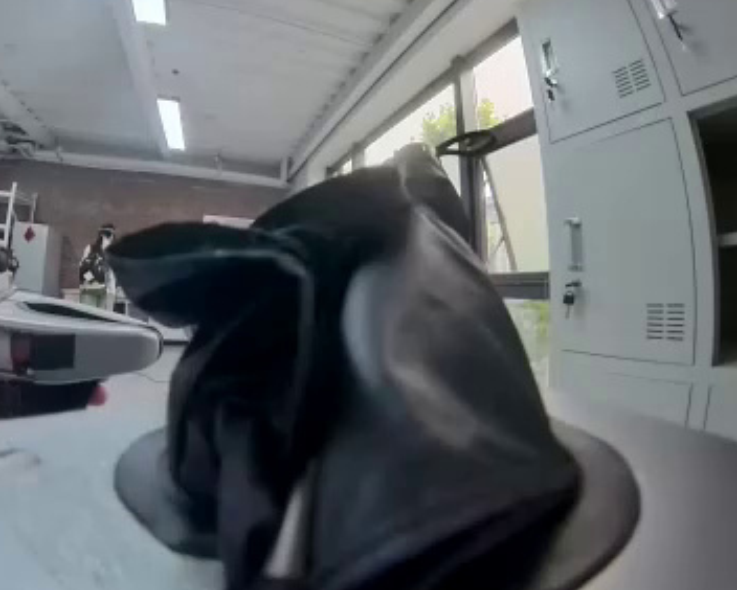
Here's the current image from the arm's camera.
What's nearer the camera in this picture, the spot at pixel (97, 174) or the spot at pixel (480, 97)? Reply in plain English.
The spot at pixel (480, 97) is closer.

How much farther away does the spot at pixel (248, 36) sit than the spot at pixel (591, 174)? Reply in plain English.
1.35 m.

Depth estimate for the spot at pixel (206, 76), please. Reply in plain English.
Roughly 2.34 m.

I'd like the distance from the camera to the spot at pixel (151, 65). Reply in plain English.
I'd say 2.05 m.

Estimate the distance between the camera and the spot at pixel (107, 327). Reply in plain English.
It's roughly 0.16 m from the lens.

Measure how far the spot at pixel (248, 36) and the spot at pixel (97, 174) are from each other. Reply in plain English.
It comes to 3.18 m.

